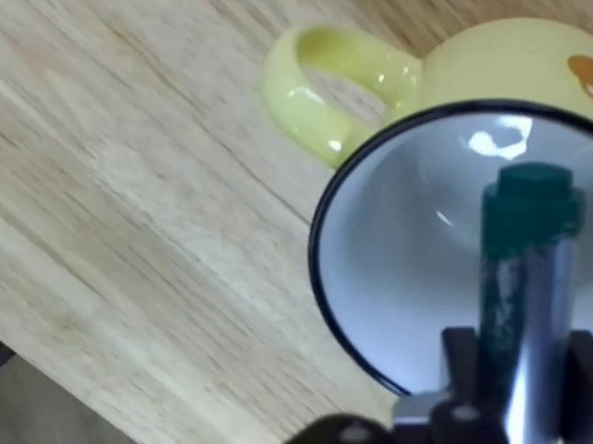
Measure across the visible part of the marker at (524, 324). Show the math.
Real span ≈ 1.7 cm
Opposite edges: (479, 319), (568, 330)
Apparent span = √((568 - 479)² + (330 - 319)²) = 90 px
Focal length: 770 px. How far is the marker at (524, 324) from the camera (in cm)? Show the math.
Depth = focal length × real span / apparent span = 770 × 1.7 / 90 = 14.5 cm
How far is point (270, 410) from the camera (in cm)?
36.4
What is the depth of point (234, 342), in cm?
34.3
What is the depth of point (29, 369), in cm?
147.3
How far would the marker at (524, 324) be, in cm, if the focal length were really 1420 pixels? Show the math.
Depth = focal length × real span / apparent span = 1420 × 1.7 / 90 = 26.8 cm
